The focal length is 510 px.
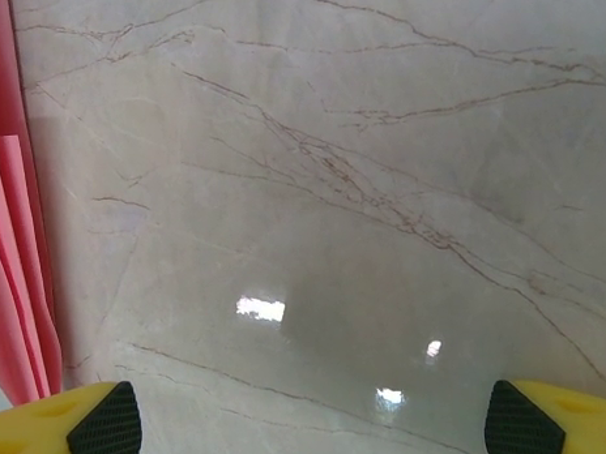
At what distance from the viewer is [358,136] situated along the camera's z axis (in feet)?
0.320

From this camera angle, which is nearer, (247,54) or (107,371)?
(247,54)

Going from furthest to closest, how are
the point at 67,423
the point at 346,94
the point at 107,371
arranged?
the point at 107,371
the point at 346,94
the point at 67,423

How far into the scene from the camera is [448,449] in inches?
3.93

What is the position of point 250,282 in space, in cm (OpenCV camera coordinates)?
(-1.2, 1.2, 11.5)

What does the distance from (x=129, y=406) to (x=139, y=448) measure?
0.035ft

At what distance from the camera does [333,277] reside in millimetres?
105

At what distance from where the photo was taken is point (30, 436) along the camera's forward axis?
0.071 m

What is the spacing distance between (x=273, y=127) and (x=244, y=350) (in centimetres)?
5.1

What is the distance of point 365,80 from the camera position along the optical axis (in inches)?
3.74

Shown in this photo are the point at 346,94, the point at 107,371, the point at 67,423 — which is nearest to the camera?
the point at 67,423

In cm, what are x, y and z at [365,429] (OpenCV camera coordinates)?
(1.3, 4.2, 10.8)

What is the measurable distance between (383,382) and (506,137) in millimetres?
53

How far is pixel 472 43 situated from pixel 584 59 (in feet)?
0.057

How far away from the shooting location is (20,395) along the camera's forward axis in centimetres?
14.2

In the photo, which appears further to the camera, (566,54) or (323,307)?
(323,307)

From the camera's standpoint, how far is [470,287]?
0.093 meters

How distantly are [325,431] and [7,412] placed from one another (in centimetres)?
6.2

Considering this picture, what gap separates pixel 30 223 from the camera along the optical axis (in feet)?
0.455

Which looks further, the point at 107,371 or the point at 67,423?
the point at 107,371

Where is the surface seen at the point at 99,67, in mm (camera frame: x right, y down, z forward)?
(-50, -39, 125)

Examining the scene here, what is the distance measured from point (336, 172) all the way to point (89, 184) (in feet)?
0.229

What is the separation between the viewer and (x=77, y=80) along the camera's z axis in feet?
0.423
